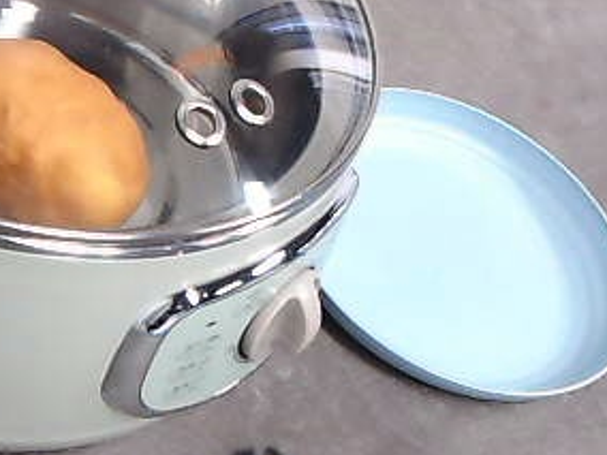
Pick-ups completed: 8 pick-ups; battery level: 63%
<question>So which is further, the golden-brown potato at (33, 131) or the plate at (477, 250)?</question>
<answer>the plate</answer>
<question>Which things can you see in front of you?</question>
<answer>A cooking pot with a control knob, two metal rings, a potato-like item, a blue plate</answer>
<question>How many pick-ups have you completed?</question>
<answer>I have completed 8 pick-ups.</answer>
<question>What's the distance from my viewpoint to point (377, 306)? Round it.</question>
<answer>about 47 cm</answer>
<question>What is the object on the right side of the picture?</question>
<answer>It is a light blue round plate with a raised rim.</answer>
<question>In this picture, how far from the camera is point (315, 131)? Round it.</question>
<answer>about 34 cm</answer>
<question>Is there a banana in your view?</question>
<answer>No, there is no banana in view.</answer>
<question>I need the actual distance from point (343, 370) to the plate at (477, 250), not the on-screen one. Round it.</question>
<answer>about 12 cm</answer>
